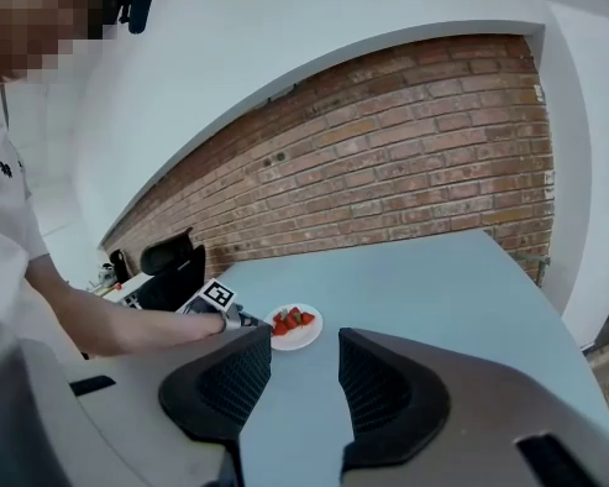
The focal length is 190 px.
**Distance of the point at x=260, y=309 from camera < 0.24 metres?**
No.

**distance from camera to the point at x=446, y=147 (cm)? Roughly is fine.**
48 centimetres.

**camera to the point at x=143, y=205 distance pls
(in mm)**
Approximately 1274 millimetres.

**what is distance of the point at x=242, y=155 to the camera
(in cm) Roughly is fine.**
76 centimetres, roughly.

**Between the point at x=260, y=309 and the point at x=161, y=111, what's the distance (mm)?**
Estimated: 1029 millimetres.

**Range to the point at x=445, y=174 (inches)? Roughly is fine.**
Close to 20 inches.

